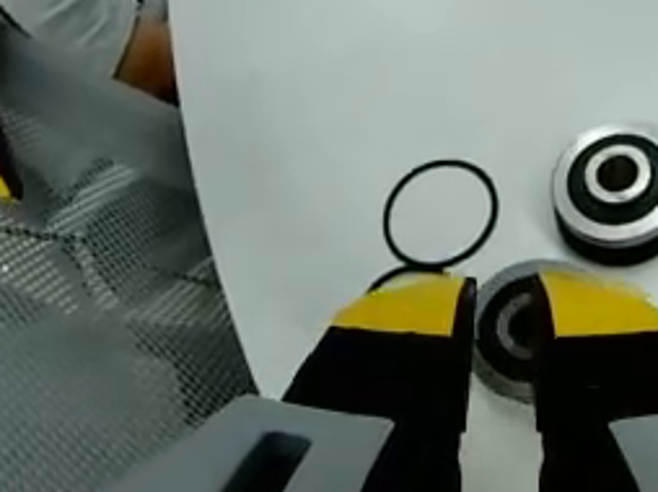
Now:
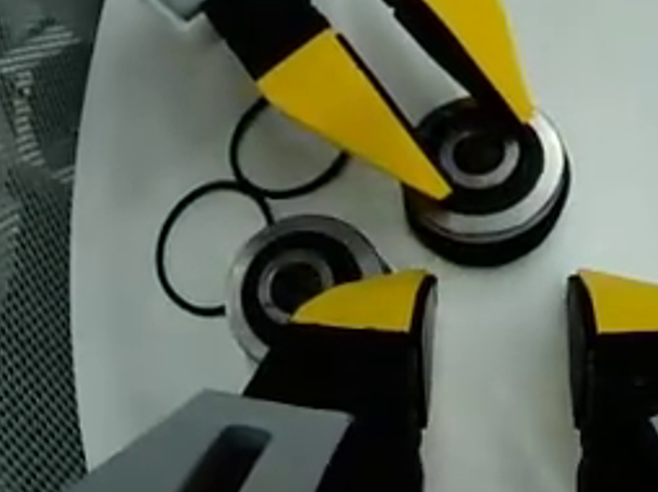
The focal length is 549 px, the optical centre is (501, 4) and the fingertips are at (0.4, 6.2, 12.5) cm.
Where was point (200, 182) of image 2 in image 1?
[369, 275]
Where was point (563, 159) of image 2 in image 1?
out of view
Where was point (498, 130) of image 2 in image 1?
[628, 150]
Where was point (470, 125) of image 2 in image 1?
[604, 150]
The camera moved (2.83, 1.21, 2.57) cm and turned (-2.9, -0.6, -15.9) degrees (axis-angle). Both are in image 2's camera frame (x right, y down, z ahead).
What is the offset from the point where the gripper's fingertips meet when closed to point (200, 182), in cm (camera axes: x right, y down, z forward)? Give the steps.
Same point in image 1: (369, 275)
Lens distortion: too large to triangulate
Depth ≈ 15.0 cm
Right of the camera ≈ -9.6 cm
Down from the camera ≈ 5.7 cm
Offset = (right, down, depth) − fingertips = (-9.6, 5.7, 15.0) − (0.4, 6.2, 12.5) = (-10.0, -0.5, 2.5) cm
Between the fingers? no
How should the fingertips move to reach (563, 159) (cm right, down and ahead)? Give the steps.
Same point in image 1: out of view, so can't triangulate
Depth ≈ 13.4 cm
Right of the camera = (x − centre x) × depth / focal length = (563 − 501) × 13.4 / 549 = 1.5 cm
Down from the camera = (y − centre y) × depth / focal length = (159 − 4) × 13.4 / 549 = 3.8 cm
Offset = (right, down, depth) − fingertips = (1.5, 3.8, 13.4) − (0.4, 6.2, 12.5) = (1.1, -2.4, 0.9) cm
Between the fingers? no
